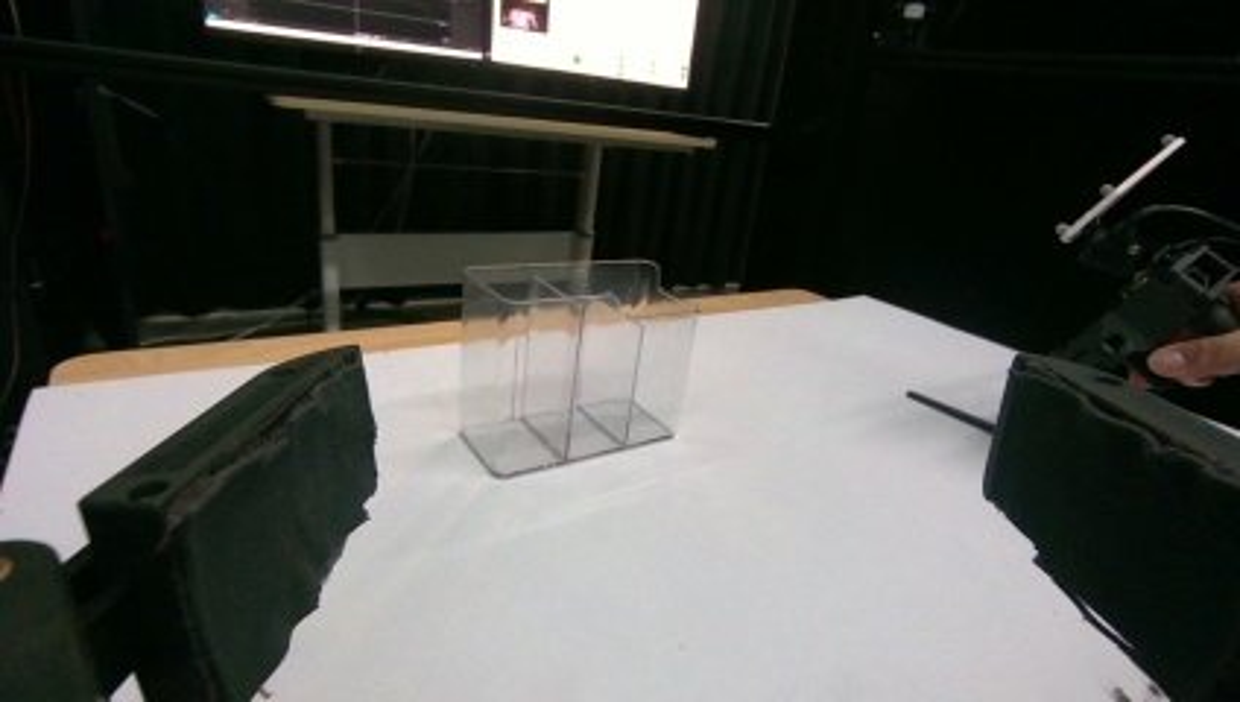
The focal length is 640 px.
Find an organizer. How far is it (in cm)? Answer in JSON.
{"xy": [571, 364], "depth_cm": 34.1}
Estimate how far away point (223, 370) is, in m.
0.421
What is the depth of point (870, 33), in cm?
148.8
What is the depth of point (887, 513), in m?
0.362
